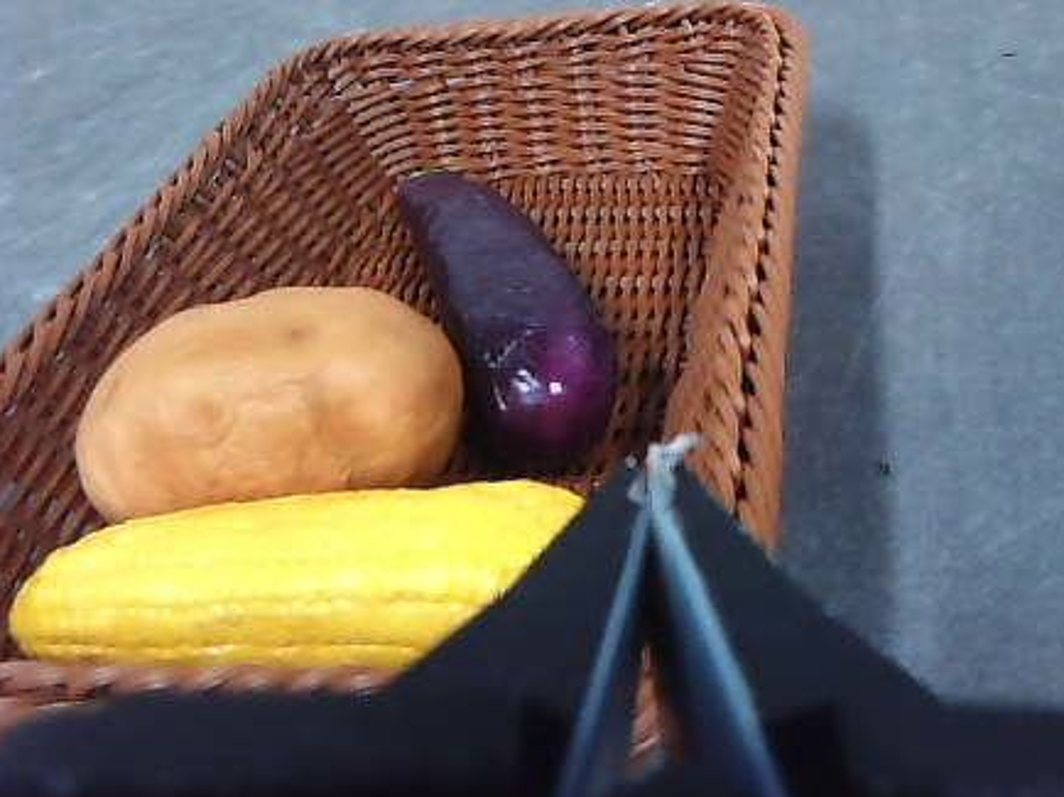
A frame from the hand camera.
Suppose a bug flipped the camera feed horizontally. Would the orange-brown potato then show up to the right or left of the dark purple eggplant?
A. left
B. right
Answer:
B
If the orange-brown potato were shoved to the right across the picture, would it head toward the middle or the edge?
A. the edge
B. the middle
Answer:
B
Which direction, right or left as seen in the image, should the yellow corn cob be nudged to get it closer to the dark purple eggplant?
A. right
B. left
Answer:
A
